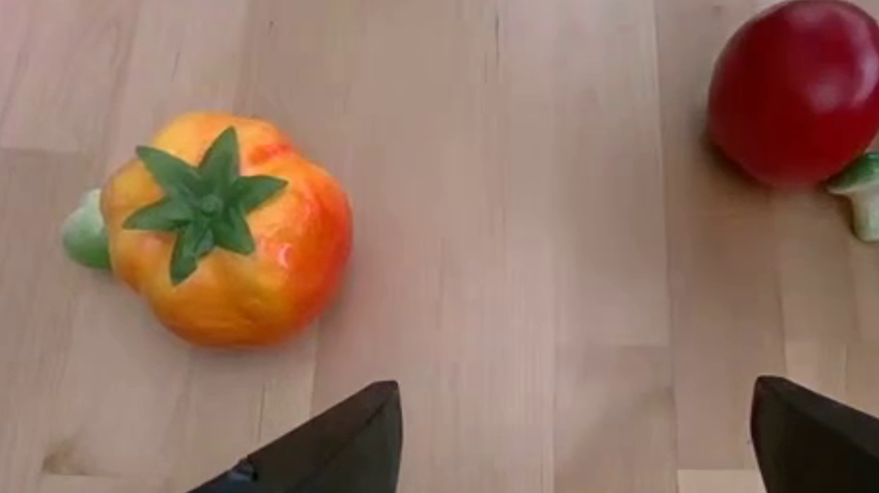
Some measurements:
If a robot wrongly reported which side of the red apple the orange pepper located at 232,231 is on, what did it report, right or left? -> right
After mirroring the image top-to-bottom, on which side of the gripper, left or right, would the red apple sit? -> right
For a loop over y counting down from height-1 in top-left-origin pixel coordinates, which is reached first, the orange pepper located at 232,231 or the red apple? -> the orange pepper
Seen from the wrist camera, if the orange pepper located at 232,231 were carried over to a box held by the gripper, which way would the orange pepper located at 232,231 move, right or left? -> right
